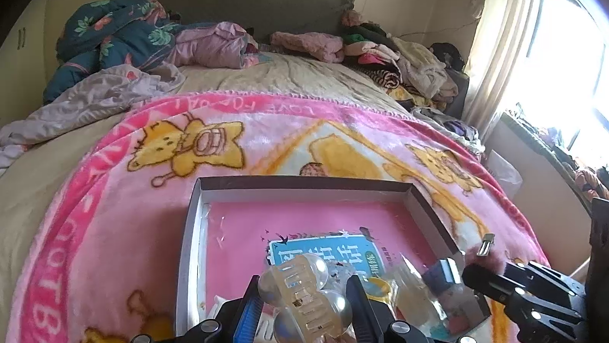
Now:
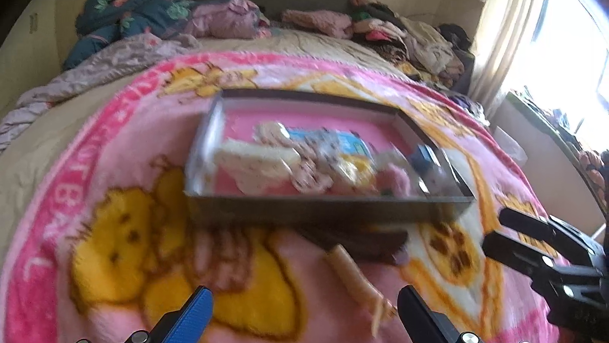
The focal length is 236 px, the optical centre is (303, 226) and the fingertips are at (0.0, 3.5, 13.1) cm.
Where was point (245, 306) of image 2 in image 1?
out of view
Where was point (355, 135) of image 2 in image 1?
[365, 234]
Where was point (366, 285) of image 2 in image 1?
out of view
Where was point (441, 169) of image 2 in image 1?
[461, 286]
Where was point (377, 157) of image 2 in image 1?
[392, 275]
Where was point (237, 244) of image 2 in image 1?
out of view
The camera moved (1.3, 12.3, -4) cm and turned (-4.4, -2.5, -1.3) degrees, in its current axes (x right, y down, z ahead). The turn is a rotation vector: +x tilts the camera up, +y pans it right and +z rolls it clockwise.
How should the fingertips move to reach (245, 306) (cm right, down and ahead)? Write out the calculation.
Same point in image 1: out of view, so can't triangulate
Depth: about 15.6 cm
Right of the camera: about -4.1 cm
Down from the camera: about 5.7 cm
From the fingertips = (right, down, depth) - fingertips = (-4.1, 5.7, 15.6) - (0.0, 3.5, 13.1) = (-4.1, 2.2, 2.5) cm
Between the fingers? no
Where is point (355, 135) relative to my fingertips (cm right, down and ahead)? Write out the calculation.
Same point in image 1: (365, 234)
Lens distortion: too large to triangulate
Depth: about 32.2 cm
Right of the camera: about 7.7 cm
Down from the camera: about -13.4 cm
From the fingertips = (right, down, depth) - fingertips = (7.7, -13.4, 32.2) - (0.0, 3.5, 13.1) = (7.7, -16.9, 19.1) cm
Between the fingers? no
